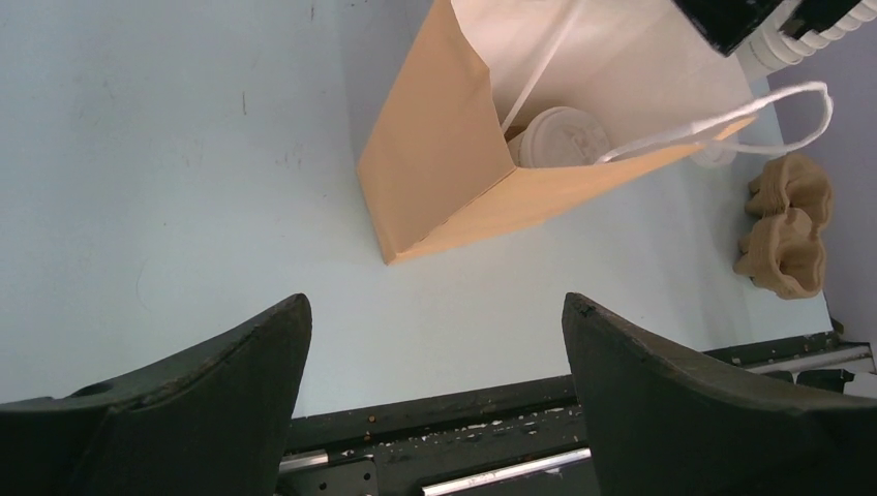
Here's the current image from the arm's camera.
Operator: Distance of the brown paper bag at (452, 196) from the lens?
[A] 19 cm
[B] 29 cm
Robot: B
Operator: The gripper must shift which way to line up with the white plastic lid at (565, 142), left or right?
[A] left
[B] right
Robot: B
Operator: Estimate how much forward motion is left before the fingertips draw level with the white plastic lid at (565, 142).
[A] 6 cm
[B] 12 cm
[C] 52 cm
[D] 25 cm
Robot: D
Operator: how far is the brown paper bag off the gripper centerline, left or right?
Robot: right 1 cm
